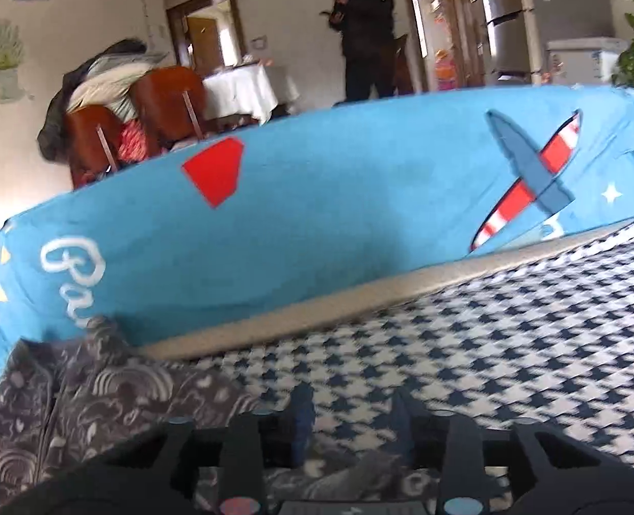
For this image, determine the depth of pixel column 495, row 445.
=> 7 centimeters
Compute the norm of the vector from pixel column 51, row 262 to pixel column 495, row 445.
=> 42 centimeters
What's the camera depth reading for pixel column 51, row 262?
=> 33 centimeters
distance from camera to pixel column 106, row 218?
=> 33 centimeters
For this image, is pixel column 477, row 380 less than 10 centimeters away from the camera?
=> no
